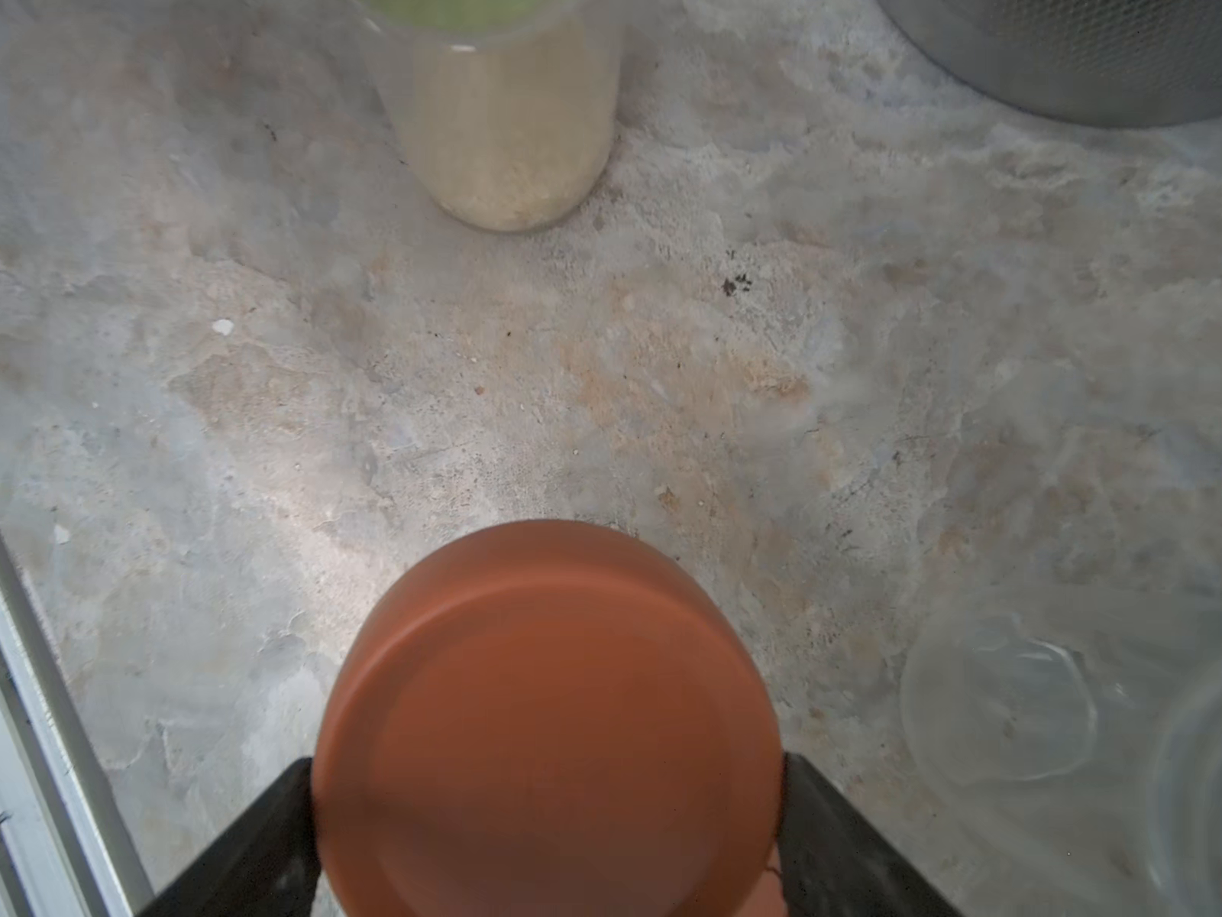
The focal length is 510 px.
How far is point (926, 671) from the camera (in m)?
0.194
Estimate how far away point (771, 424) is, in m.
0.206
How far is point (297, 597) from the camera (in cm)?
21.7
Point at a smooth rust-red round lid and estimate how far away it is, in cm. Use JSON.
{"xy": [546, 697], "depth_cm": 7.8}
